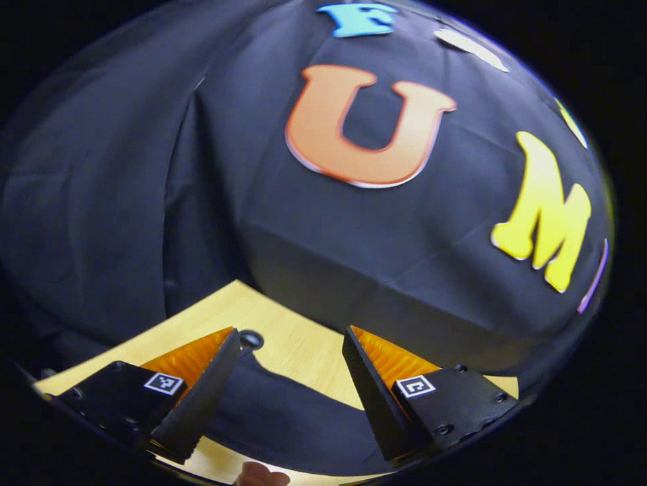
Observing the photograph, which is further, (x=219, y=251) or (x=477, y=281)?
(x=219, y=251)

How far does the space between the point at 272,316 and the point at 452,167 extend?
0.488 m

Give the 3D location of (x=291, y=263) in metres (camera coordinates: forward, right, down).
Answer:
(0.394, -0.059, 0.043)

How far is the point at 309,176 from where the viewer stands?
0.343m

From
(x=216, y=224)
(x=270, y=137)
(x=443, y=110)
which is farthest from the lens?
(x=216, y=224)

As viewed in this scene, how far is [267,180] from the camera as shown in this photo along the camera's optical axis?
366 mm

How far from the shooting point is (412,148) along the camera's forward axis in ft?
0.922

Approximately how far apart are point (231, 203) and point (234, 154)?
0.113 m

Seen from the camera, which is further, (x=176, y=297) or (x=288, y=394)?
(x=176, y=297)

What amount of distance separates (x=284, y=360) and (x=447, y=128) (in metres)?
0.547

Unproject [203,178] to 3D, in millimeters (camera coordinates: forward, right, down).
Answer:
(390, -251, -160)

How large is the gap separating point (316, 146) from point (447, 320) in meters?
0.401

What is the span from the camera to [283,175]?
1.162 ft

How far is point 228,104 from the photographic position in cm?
31.4

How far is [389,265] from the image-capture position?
33.3 centimetres

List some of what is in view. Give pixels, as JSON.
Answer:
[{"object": "jeans", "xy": [286, 418]}]

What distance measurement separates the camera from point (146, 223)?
35.1 cm

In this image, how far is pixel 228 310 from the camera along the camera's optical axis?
424 mm
